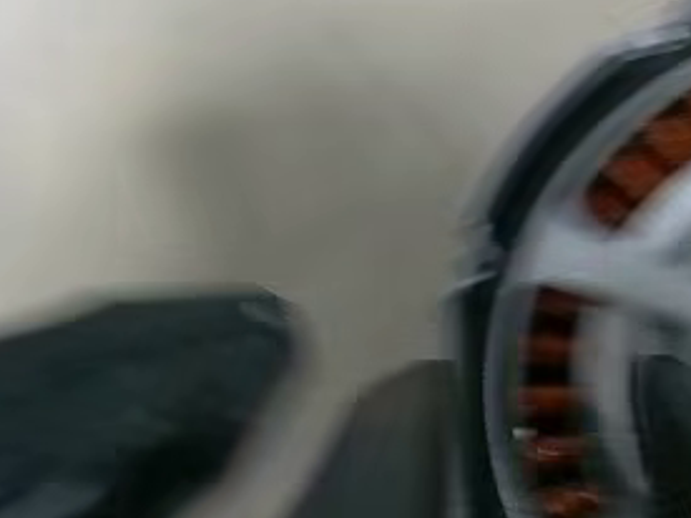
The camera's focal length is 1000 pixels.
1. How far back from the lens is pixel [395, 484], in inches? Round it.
3 inches
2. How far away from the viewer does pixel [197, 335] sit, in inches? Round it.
4 inches
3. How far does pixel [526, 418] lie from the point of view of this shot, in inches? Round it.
5 inches
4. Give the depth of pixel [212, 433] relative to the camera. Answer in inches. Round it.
4 inches
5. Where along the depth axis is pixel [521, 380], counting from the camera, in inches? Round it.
5 inches
